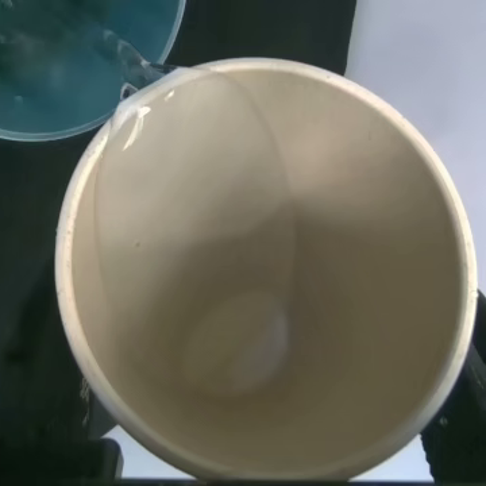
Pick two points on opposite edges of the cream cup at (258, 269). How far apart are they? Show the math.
Physical size ≈ 7.1 cm
Edges: (56, 269), (475, 269)
Size in the image = 475 - 56 = 419 px
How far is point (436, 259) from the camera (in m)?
0.08
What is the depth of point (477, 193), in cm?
40.4
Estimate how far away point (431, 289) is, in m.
0.08
